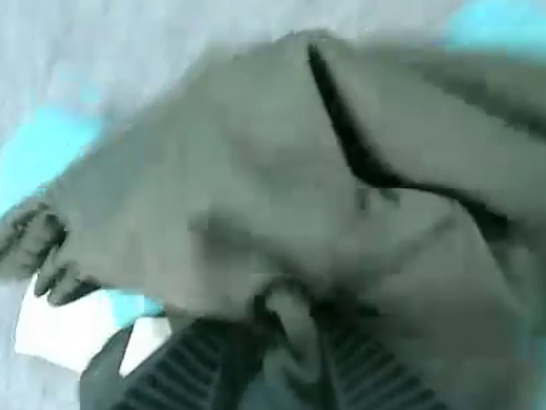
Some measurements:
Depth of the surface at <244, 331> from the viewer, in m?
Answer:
Around 0.118 m.
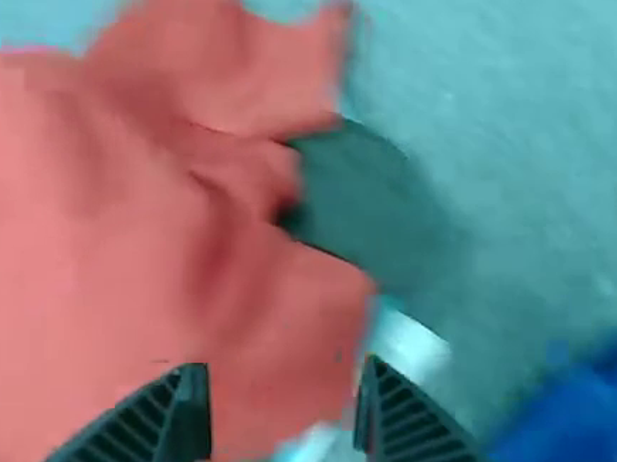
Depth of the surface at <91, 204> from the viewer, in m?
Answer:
Around 0.188 m.
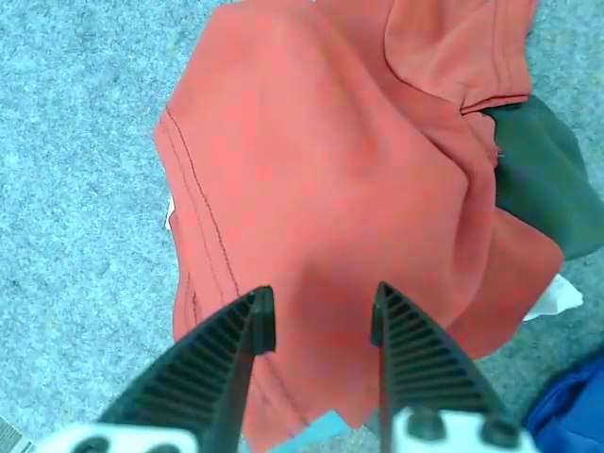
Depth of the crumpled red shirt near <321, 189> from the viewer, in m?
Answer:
Around 0.149 m.
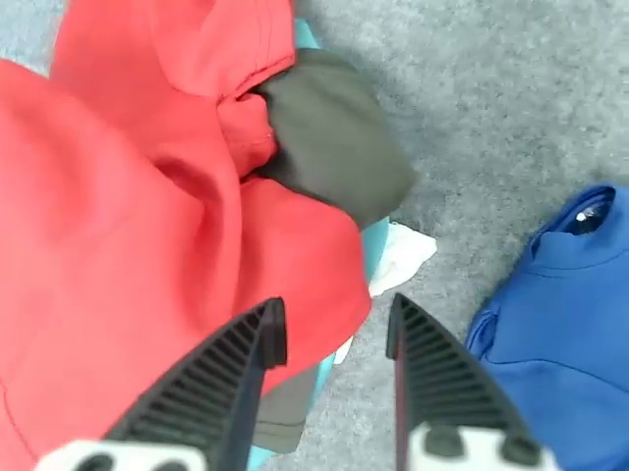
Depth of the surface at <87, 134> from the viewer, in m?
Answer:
Around 0.162 m.
